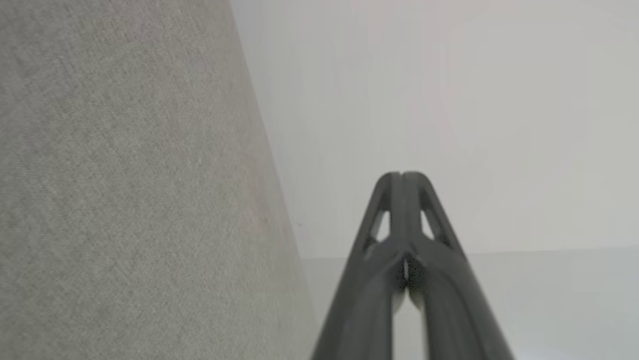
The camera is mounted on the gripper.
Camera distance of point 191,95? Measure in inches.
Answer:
11.8
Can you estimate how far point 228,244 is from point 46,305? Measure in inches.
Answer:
5.8
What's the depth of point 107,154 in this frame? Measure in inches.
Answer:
9.1
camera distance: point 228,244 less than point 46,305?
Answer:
No
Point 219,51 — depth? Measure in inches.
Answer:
13.4
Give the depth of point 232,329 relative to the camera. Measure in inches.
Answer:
13.8
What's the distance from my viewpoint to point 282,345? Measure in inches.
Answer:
18.0
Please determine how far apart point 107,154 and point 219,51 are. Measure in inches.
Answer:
5.6
